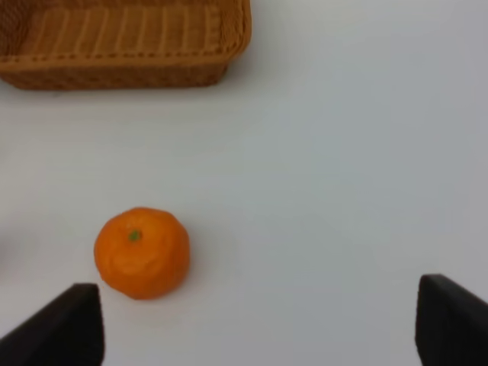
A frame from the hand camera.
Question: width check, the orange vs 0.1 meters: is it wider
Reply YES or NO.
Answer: NO.

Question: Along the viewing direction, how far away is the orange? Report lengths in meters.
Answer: 0.341 meters.

